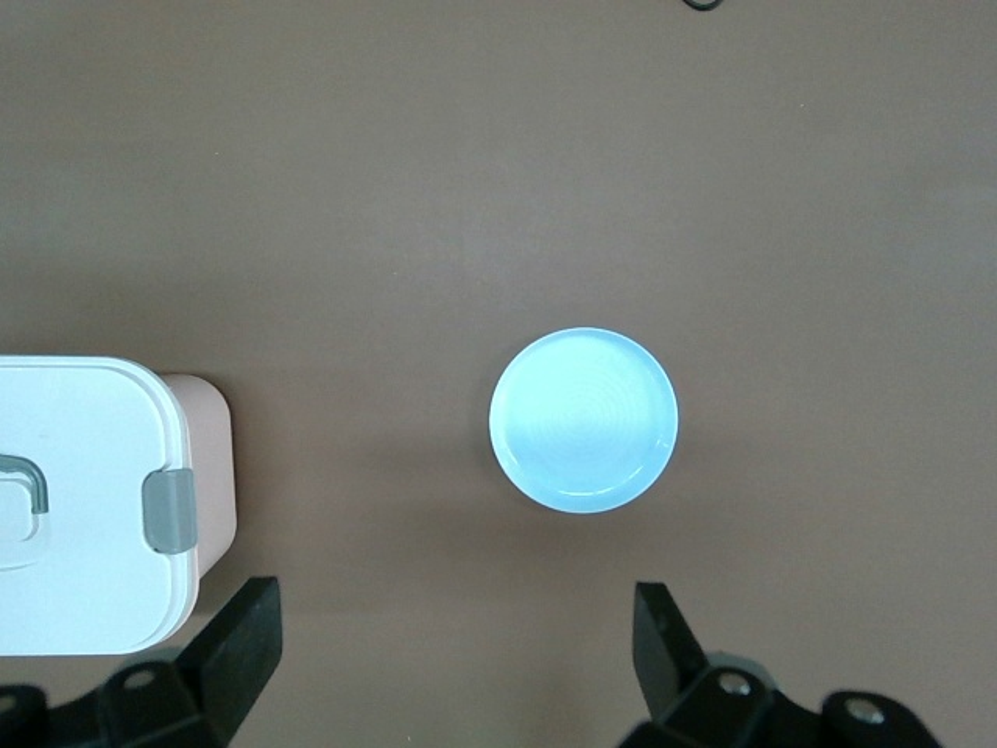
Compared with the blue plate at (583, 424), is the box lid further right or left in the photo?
left
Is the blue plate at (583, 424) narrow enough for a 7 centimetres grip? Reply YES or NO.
NO
